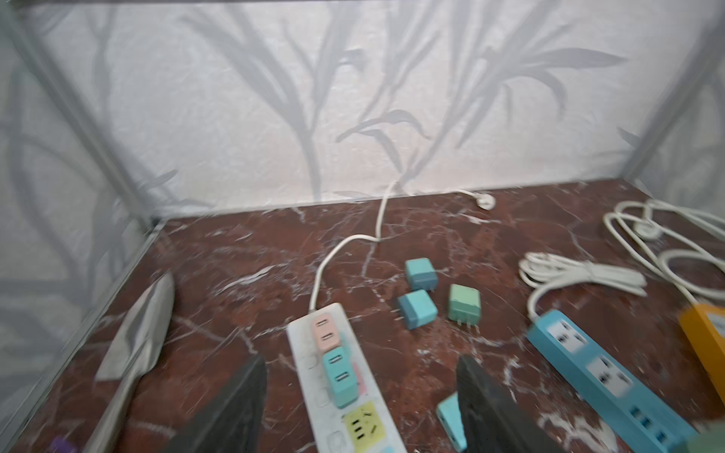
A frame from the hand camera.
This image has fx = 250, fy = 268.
The arm brings its fingertips to the blue power strip located at (x=648, y=425) by translating the gripper 298 millimeters to the right, 205 millimeters down and 84 millimeters forward.
To line up with the shiny metal trowel, the gripper must shift left.
To be level with the pale pink plug, the gripper must still advance 143 millimeters.
With the gripper as reference, the pale pink plug sits to the left.
The forward distance from the fingertips along the gripper's pointing direction to the shiny metal trowel is 166 millimeters.
